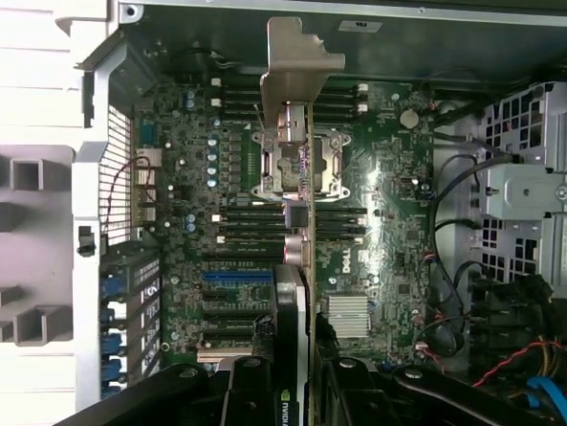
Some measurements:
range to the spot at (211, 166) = 38.6 cm
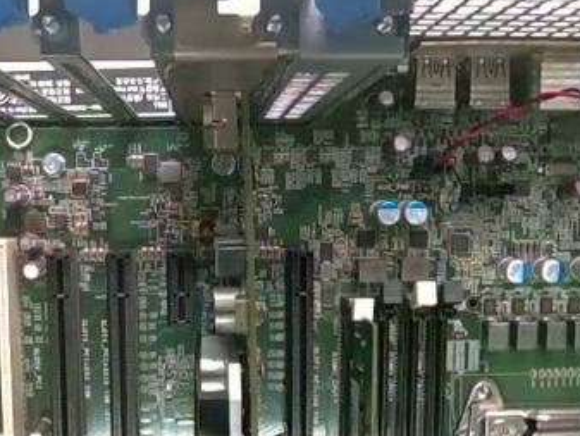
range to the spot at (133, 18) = 11.9 cm
